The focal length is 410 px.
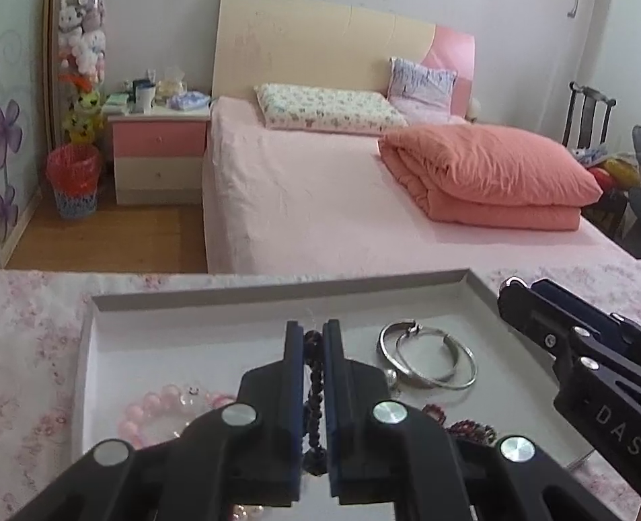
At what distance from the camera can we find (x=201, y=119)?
168.1cm

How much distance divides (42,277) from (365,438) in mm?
340

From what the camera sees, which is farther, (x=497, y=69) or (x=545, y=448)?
(x=497, y=69)

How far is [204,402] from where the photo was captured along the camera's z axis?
0.235 meters

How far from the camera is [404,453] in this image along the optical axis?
2.80 inches

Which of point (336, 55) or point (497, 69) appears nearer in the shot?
point (336, 55)

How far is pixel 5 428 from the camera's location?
0.186 metres

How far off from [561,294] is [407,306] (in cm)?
18.5

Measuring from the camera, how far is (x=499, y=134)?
50.33 inches

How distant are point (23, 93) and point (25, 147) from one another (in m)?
0.250

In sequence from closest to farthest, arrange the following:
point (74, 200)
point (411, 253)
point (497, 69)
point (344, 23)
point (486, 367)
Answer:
point (486, 367)
point (411, 253)
point (74, 200)
point (344, 23)
point (497, 69)

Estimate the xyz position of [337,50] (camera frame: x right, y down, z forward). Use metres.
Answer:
(0.094, -1.077, 1.936)

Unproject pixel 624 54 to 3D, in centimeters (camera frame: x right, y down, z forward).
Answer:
(215.6, -139.2, 204.2)

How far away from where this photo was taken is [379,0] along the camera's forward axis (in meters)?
1.894

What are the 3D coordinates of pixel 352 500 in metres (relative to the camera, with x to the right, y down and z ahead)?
(0.006, 0.048, 0.072)

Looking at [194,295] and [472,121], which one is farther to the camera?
[472,121]

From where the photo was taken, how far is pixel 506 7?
2067mm

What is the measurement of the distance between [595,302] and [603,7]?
3.094 meters

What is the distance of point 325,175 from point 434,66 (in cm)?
126.5

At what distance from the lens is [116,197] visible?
1829 mm

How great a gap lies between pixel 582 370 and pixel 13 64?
192.1cm

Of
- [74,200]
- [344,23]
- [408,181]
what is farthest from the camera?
[344,23]

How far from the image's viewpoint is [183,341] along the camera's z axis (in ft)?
0.928
